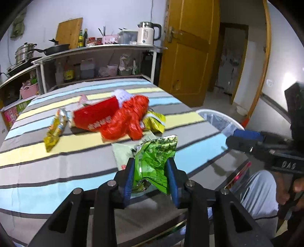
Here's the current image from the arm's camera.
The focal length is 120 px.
am i right that the red packet at 91,118 is further from camera than the spot at pixel 167,90
Reply YES or NO. Answer: NO
Which is at a greater distance from the camera, the red plastic bag at 125,119 or the crumpled green snack bag at 157,150? Answer: The red plastic bag
What's the depth of the pale wrapper at 121,152 in this frame? [cm] Round it. Write numbers in words. Answer: Seventeen centimetres
Could you check if the spot at pixel 107,124 is closer to the camera than 9 centimetres? Reply YES or NO. Answer: NO
If you measured from the camera, how much farther would the spot at pixel 224,82 be than the spot at pixel 181,143? [cm] Round it. Write numbers in words. Answer: Two hundred fifty-five centimetres
Find the distance between the red packet at 91,118 and the pale wrapper at 121,152. [cm] Round it. Write numbers in words. Answer: Eight centimetres
